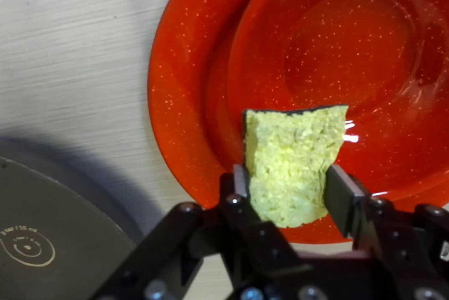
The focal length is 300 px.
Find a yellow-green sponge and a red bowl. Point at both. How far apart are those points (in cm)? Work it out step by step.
Yellow-green sponge: at (294, 154), depth ≈ 15.1 cm
Red bowl: at (348, 58), depth ≈ 21.0 cm
Gap across the image ≈ 8.2 cm
Depth gap = 21.0 − 15.1 = 5.9 cm
Total distance = √(gap across the image² + depth gap²) = √(8.2² + 5.9²) = 10.1 cm
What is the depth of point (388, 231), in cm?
10.1
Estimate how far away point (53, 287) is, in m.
0.356
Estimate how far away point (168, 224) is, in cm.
11.0
